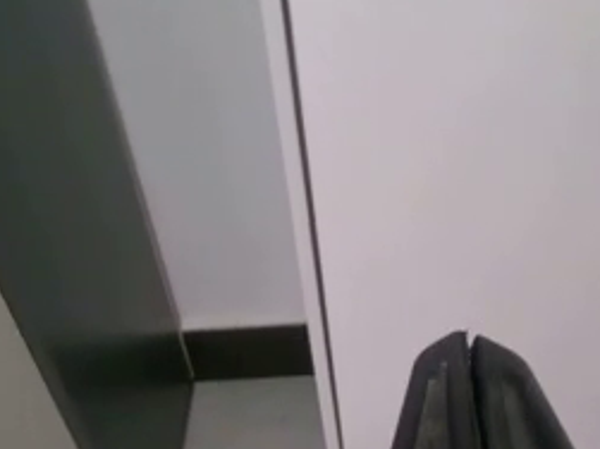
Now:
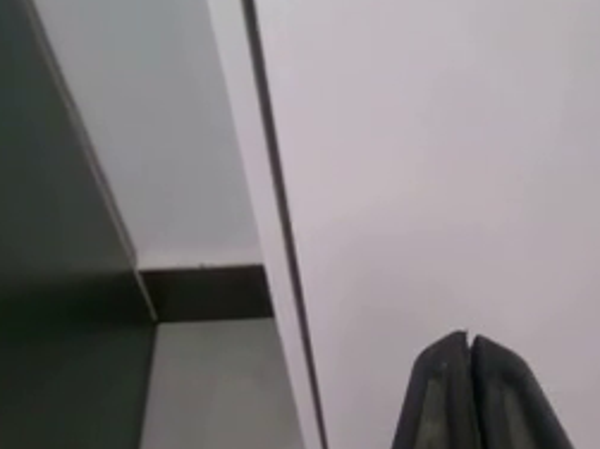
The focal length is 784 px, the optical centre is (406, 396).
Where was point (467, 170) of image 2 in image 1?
[432, 159]
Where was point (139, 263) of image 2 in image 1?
[183, 325]
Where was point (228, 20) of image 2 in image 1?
[278, 56]
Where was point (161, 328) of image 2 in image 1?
[197, 385]
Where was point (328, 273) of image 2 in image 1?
[340, 245]
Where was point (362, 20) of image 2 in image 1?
[360, 54]
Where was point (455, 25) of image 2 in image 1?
[417, 56]
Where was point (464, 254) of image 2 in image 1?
[435, 227]
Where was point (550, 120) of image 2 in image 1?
[483, 120]
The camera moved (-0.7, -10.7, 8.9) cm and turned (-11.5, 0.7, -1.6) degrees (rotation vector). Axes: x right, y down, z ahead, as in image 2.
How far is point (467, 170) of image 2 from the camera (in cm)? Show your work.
Match in image 1: (432, 159)
Lens distortion: small
Without the rotation = (432, 159) rotated by (11.5, -0.7, 1.6) degrees = (434, -26)
Disparity in y = -26 − 170 = -196 px
Pixels from centre = -26 − 396 = -422 px
Depth = (focal length × move down − pixels from centre × move ahead) / disparity = (784 × (-10.7) − (-422) × 8.9) / (-196) = (-8388.8 − (-3755.8)) / (-196) = -4633 / (-196) = 23.6 cm
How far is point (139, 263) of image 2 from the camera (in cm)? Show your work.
Match in image 1: (183, 325)
Lens distortion: small
Without the rotation = (183, 325) rotated by (11.5, -0.7, 1.6) degrees = (168, 154)
Disparity in y = 154 − 263 = -109 px
Pixels from centre = 154 − 396 = -242 px
Depth = (focal length × move down − pixels from centre × move ahead) / disparity = (784 × (-10.7) − (-242) × 8.9) / (-109) = (-8388.8 − (-2153.8)) / (-109) = -6235 / (-109) = 57.2 cm
